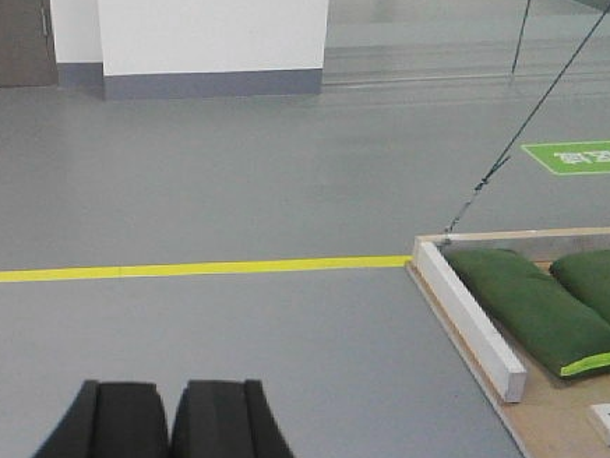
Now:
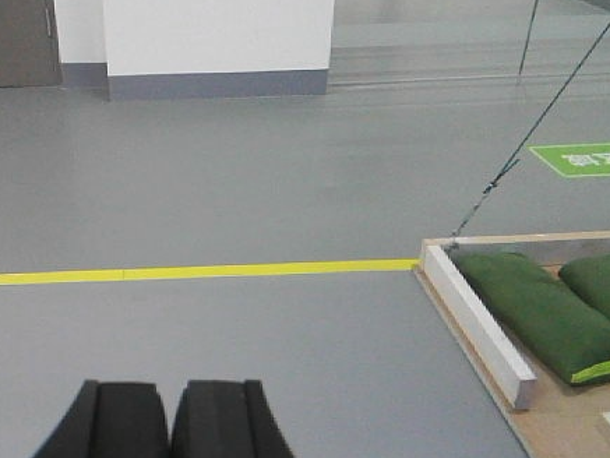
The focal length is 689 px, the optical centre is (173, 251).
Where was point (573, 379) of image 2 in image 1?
[562, 372]
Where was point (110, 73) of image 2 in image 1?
[106, 72]
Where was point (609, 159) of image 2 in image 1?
[600, 157]
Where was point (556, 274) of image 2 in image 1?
[547, 270]
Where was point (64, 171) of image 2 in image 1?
[61, 170]
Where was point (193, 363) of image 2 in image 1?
[190, 361]
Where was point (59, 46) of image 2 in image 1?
[55, 46]
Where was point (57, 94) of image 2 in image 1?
[54, 94]
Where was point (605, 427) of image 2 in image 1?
[594, 419]
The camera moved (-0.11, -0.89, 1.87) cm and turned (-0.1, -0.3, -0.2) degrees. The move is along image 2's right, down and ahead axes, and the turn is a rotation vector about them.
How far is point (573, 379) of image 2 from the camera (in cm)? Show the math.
Match in image 1: (562, 372)
Lens distortion: small
Corrected for the turn = (562, 372) rotated by (0.1, 0.3, 0.2) degrees = (566, 372)
Disparity in x = 566 - 573 = -7 px, too small to triangulate
Estimated depth: about 134.4 cm
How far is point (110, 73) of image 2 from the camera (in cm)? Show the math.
Match in image 1: (106, 72)
Lens distortion: small
Corrected for the turn = (106, 72) rotated by (0.1, 0.3, 0.2) degrees = (110, 71)
Disparity in y = 71 - 73 = -2 px, too small to triangulate
Estimated depth: about 299.4 cm
